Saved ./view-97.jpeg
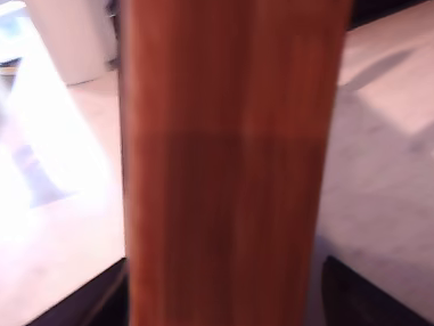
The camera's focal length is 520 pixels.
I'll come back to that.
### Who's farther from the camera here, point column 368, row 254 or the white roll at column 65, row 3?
In this photo, of point column 368, row 254 and the white roll at column 65, row 3, the more distant one is the white roll at column 65, row 3.

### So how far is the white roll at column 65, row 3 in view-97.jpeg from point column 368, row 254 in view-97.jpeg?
In the real scene, the white roll at column 65, row 3 in view-97.jpeg and point column 368, row 254 in view-97.jpeg are separated by 623 millimetres, point to point.

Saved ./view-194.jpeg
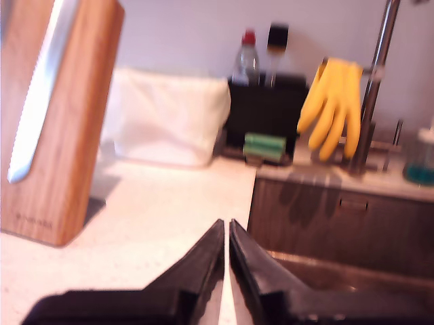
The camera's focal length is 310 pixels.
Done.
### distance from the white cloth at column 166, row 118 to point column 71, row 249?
The Euclidean distance from the white cloth at column 166, row 118 to point column 71, row 249 measures 316 millimetres.

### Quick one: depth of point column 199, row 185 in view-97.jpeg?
The camera depth at point column 199, row 185 in view-97.jpeg is 89 millimetres.

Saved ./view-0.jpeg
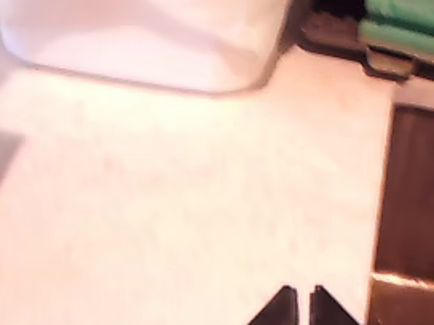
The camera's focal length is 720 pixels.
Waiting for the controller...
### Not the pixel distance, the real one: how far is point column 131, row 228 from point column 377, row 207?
The straight-line distance between point column 131, row 228 and point column 377, row 207 is 156 millimetres.

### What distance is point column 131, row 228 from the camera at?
In this image, the depth of point column 131, row 228 is roughly 427 millimetres.

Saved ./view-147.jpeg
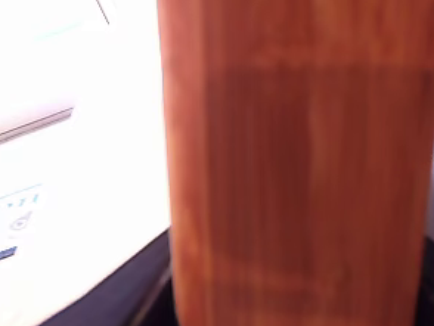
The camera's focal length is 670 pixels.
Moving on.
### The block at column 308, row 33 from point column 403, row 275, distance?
The vector from the block at column 308, row 33 to point column 403, row 275 has a length of 37 millimetres.

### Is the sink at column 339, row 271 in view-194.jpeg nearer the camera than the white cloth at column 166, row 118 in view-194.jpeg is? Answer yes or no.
No

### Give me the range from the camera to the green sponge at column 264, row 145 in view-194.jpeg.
Along the camera's viewing axis, the green sponge at column 264, row 145 in view-194.jpeg is 733 millimetres out.

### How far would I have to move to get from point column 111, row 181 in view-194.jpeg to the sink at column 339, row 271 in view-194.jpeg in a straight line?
Measured point to point, point column 111, row 181 in view-194.jpeg and the sink at column 339, row 271 in view-194.jpeg are 577 millimetres apart.

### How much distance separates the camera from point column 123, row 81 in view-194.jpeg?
The range from the camera to point column 123, row 81 in view-194.jpeg is 561 millimetres.

